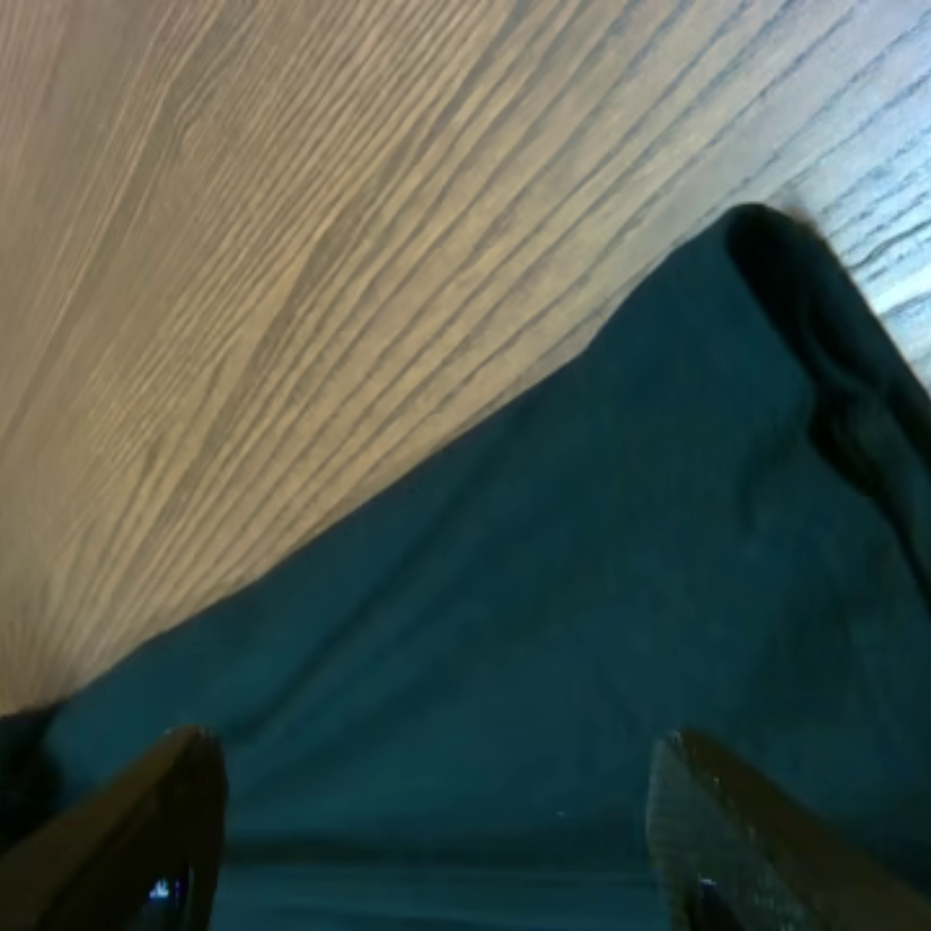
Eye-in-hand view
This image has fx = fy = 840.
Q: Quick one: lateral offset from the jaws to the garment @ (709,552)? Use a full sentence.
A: With respect to the gripper tips, the lateral displacement of the garment @ (709,552) is 69 millimeters to the right.
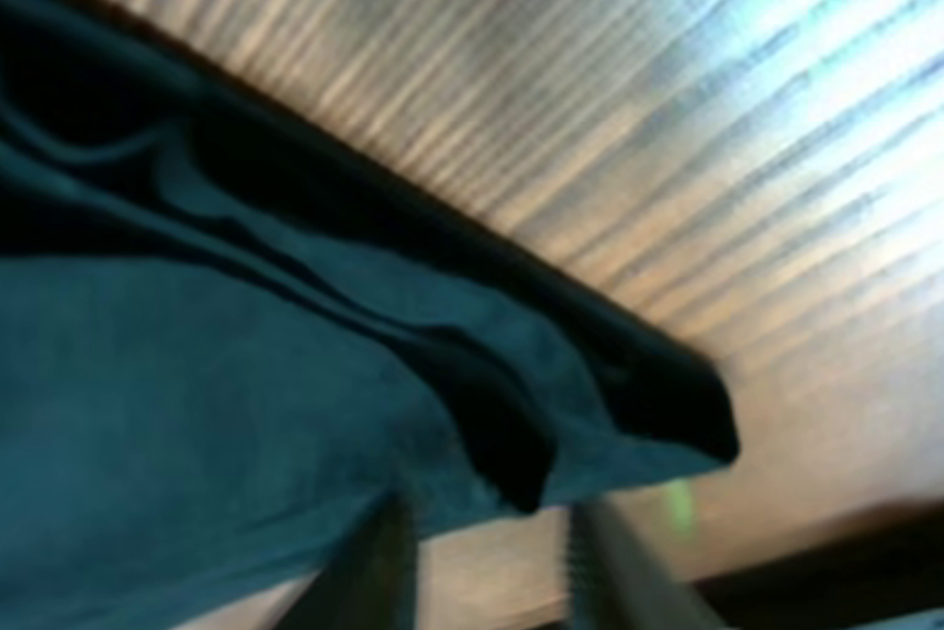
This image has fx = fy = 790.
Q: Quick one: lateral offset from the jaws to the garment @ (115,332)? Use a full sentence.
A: With respect to the gripper tips, the lateral displacement of the garment @ (115,332) is 77 millimeters to the left.
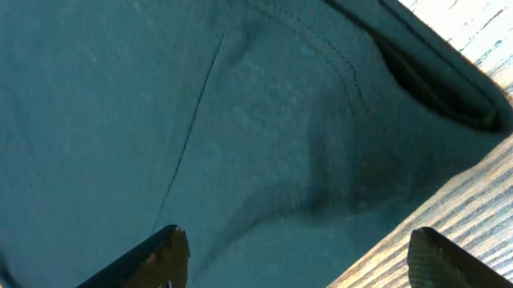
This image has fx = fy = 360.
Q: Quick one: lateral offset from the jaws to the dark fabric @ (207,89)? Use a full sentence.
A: With respect to the gripper tips, the lateral displacement of the dark fabric @ (207,89) is 45 millimeters to the left.
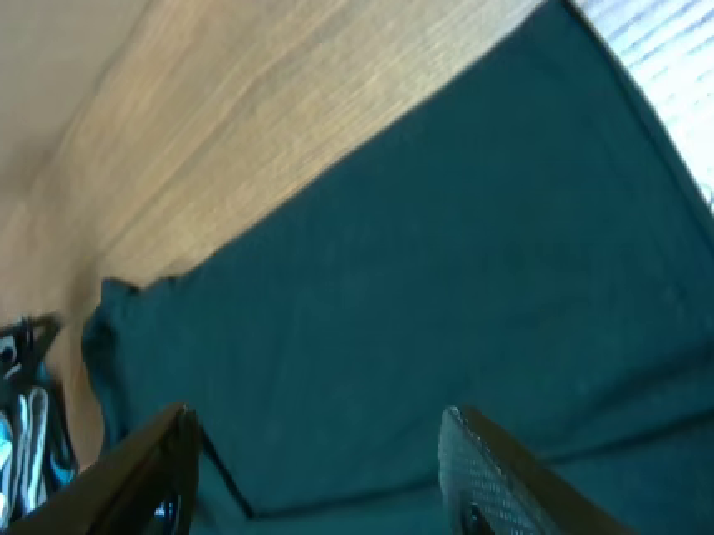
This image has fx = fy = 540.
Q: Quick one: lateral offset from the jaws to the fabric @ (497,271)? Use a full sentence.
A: With respect to the gripper tips, the lateral displacement of the fabric @ (497,271) is 103 millimeters to the right.
